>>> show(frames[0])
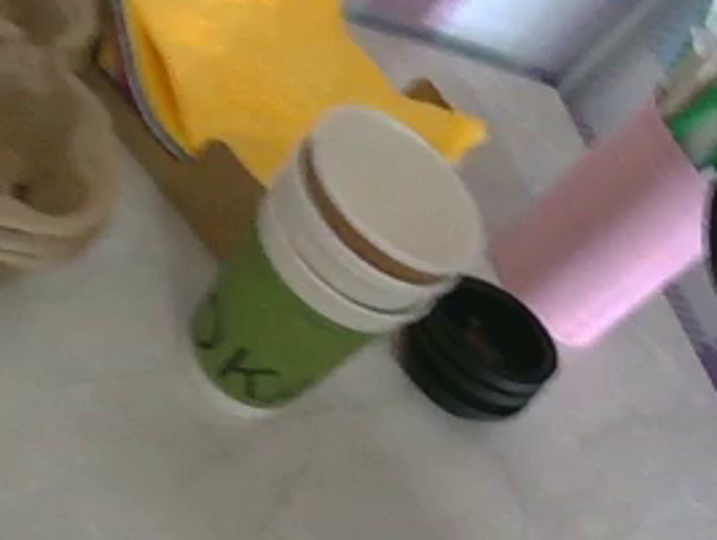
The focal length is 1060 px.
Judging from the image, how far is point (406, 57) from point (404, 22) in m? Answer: 0.060 meters
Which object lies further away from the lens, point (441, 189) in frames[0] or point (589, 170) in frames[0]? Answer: Point (589, 170) in frames[0]
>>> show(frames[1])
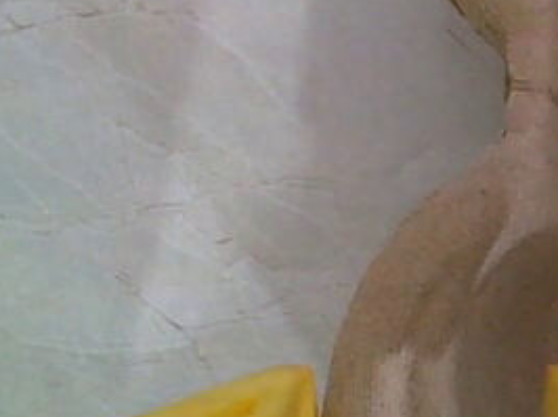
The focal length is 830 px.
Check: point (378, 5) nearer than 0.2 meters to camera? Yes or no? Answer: Yes
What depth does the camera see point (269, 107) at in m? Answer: 0.163 meters
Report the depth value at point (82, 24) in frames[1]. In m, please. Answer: 0.174 meters
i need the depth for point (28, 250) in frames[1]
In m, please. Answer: 0.173 meters
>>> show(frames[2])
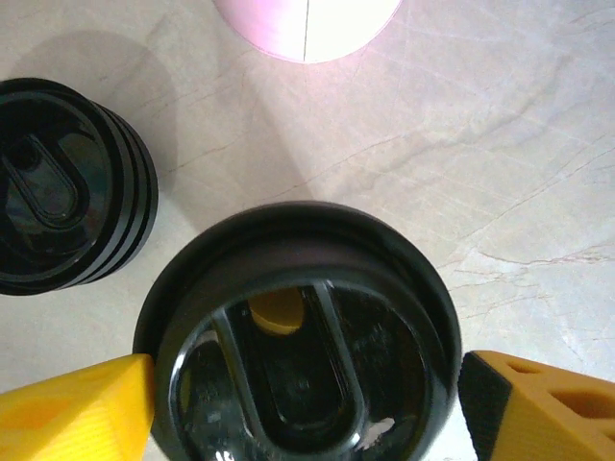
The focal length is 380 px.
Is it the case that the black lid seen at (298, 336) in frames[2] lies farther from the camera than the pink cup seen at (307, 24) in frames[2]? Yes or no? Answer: No
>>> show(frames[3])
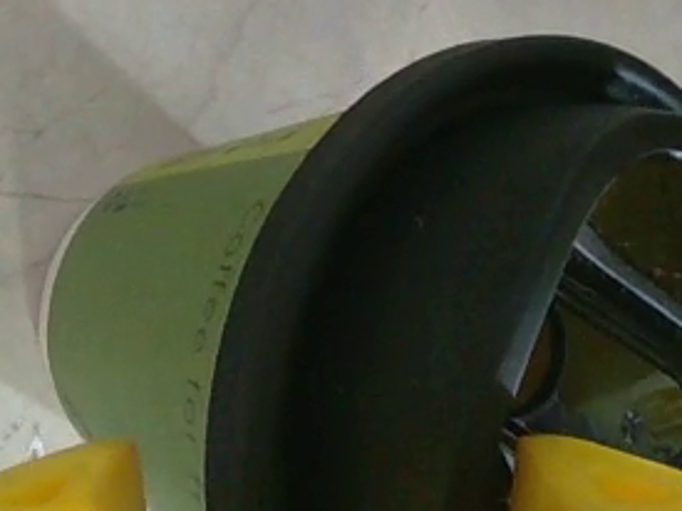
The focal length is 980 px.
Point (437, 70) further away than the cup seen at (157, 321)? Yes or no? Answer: No
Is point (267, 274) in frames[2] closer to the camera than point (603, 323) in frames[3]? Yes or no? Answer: Yes
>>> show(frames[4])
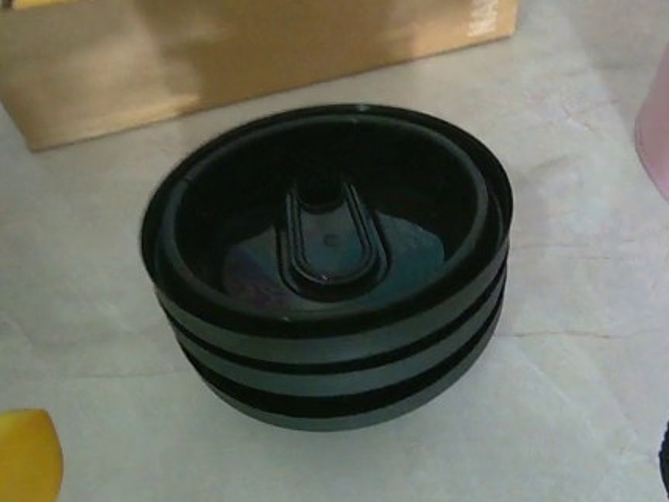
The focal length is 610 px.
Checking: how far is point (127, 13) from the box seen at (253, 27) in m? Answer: 0.043 meters
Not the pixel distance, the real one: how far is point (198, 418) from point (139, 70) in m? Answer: 0.127 meters
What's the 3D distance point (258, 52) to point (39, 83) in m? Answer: 0.078 meters
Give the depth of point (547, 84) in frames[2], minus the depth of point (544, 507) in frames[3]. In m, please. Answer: 0.115 meters
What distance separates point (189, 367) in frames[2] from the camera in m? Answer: 0.088 meters
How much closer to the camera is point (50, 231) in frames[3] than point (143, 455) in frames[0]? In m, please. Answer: 0.280 meters
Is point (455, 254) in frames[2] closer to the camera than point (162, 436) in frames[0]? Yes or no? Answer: Yes
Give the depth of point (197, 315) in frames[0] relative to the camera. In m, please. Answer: 0.515 meters
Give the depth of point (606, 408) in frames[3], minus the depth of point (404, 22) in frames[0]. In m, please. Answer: -0.788 meters
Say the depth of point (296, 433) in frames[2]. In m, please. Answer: 0.094 meters
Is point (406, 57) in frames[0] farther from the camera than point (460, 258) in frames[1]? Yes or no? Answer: Yes
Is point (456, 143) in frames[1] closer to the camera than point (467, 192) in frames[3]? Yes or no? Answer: No
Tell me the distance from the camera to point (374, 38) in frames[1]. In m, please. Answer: 0.158 meters
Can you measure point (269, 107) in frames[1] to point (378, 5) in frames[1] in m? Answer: 0.029 meters
